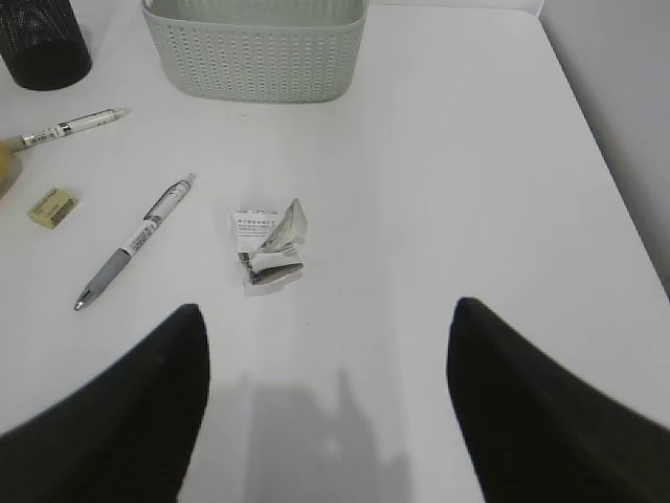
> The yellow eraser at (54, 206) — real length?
3.4 centimetres
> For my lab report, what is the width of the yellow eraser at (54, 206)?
2.3 centimetres
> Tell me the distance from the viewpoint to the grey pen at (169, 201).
43.1 centimetres
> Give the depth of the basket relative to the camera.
47.0 centimetres
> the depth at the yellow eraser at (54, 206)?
41.8 centimetres
